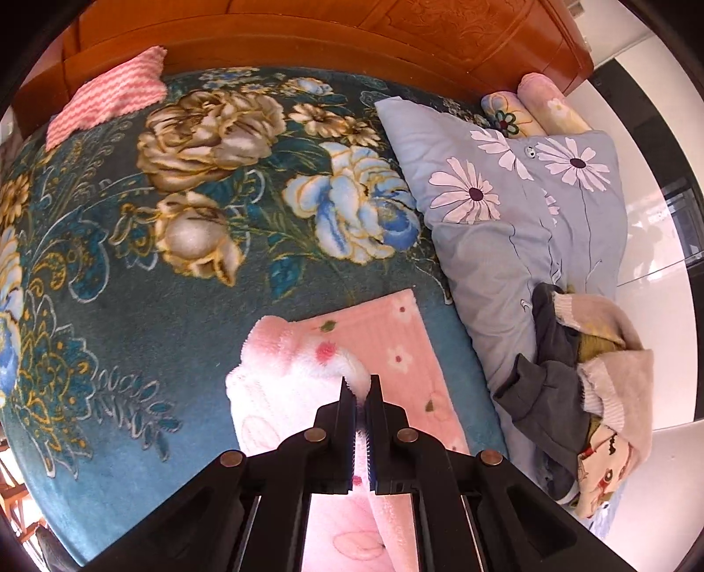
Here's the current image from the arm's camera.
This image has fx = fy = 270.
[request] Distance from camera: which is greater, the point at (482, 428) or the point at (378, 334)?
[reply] The point at (482, 428)
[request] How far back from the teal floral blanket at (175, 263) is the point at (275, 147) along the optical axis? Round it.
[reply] About 3 inches
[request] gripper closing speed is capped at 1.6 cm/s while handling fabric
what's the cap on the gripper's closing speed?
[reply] 1.6 cm/s
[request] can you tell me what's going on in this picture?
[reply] a black gripper is holding a soft pink cloth over a bed with a dark teal floral cover, with a grey-blue daisy-print item and a pile of clothes to the right.
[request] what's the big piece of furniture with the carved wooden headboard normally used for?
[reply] sleeping or resting
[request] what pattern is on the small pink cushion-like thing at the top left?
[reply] zigzag stripes
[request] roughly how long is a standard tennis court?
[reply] a standard tennis court is about 23.8 metres long.
